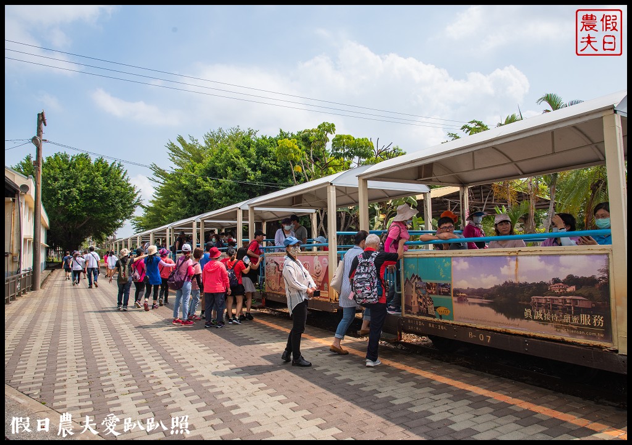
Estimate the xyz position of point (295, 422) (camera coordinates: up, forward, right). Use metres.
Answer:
(-1.87, 4.25, -0.19)

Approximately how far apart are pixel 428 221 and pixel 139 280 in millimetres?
8109

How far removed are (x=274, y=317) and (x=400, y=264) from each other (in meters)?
5.00

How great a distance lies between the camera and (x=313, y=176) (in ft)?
76.9

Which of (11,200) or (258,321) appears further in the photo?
(11,200)

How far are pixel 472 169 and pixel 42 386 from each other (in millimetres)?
7227

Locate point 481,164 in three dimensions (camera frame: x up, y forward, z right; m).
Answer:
(0.97, 7.61, 2.78)

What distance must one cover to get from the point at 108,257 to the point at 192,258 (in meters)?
19.0

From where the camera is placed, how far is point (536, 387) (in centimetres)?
509

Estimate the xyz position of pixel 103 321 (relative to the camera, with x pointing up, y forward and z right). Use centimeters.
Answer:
(-241, 1109, -519)

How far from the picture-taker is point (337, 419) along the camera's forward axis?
430cm

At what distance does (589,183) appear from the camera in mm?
12500

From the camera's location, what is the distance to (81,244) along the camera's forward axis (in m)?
50.4

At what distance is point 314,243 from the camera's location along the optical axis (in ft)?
33.4

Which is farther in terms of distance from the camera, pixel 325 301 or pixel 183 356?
pixel 325 301

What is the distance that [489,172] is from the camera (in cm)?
807

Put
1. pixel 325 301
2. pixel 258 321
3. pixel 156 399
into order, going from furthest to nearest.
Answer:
pixel 258 321 → pixel 325 301 → pixel 156 399

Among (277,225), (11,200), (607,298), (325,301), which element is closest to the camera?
(607,298)

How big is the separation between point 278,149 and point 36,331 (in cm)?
1468

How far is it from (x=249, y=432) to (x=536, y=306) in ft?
10.7

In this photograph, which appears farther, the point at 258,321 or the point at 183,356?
the point at 258,321

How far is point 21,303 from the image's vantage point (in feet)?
50.2

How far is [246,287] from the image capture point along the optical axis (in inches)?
414
